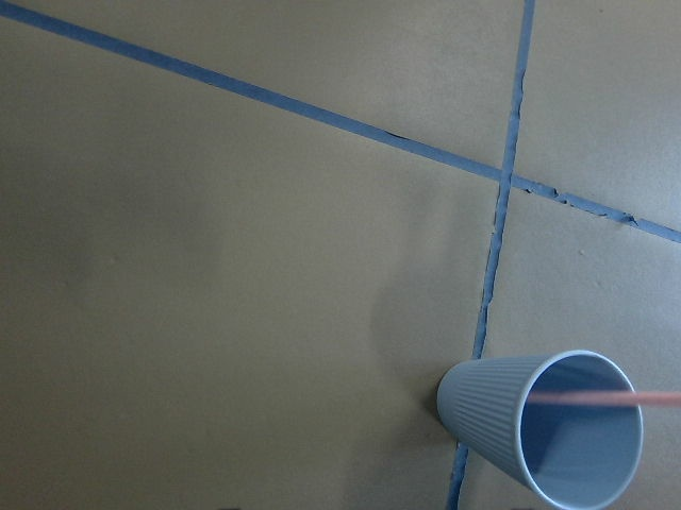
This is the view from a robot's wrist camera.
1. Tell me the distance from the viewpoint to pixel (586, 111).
It's 42.5 cm away.
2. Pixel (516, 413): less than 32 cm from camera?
yes
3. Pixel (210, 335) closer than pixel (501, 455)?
no
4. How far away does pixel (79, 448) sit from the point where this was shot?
Depth: 28.6 cm.
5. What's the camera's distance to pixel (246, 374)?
Somewhere near 31.9 cm.
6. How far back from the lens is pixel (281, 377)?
Roughly 32.5 cm from the viewpoint.
